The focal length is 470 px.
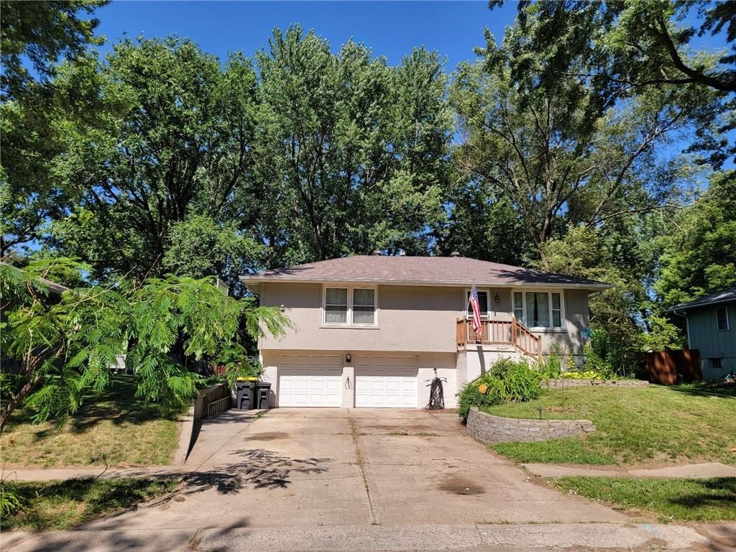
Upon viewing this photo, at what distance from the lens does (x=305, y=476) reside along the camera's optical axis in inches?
318

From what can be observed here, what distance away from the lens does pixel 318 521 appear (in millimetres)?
5898

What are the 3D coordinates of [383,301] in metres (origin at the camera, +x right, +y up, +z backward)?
(0.60, -0.99, -18.31)

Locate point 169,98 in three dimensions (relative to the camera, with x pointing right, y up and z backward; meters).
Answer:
(-9.36, 8.41, -22.31)

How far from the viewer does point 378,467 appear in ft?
28.9

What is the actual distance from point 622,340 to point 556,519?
17277 millimetres

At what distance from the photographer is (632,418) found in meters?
10.5

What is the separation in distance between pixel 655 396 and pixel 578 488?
658 cm

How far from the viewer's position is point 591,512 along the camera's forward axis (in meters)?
6.32

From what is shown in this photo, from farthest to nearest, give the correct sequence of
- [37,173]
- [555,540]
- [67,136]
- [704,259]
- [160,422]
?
[704,259], [67,136], [37,173], [160,422], [555,540]

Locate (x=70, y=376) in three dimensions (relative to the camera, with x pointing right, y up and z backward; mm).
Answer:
(-3401, -1145, -5387)

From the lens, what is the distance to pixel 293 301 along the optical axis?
18047 mm

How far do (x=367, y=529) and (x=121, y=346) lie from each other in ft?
11.7

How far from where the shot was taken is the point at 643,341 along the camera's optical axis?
2412 centimetres

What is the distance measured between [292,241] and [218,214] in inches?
185

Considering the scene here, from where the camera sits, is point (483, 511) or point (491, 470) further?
point (491, 470)

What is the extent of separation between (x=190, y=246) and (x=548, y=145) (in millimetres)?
20646

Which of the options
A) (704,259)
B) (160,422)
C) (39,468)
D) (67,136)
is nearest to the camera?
(39,468)

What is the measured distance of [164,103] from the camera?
22219mm

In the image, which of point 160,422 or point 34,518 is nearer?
point 34,518

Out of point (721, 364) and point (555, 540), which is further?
point (721, 364)

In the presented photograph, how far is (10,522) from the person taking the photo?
5.66 meters

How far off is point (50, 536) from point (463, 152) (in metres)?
28.5
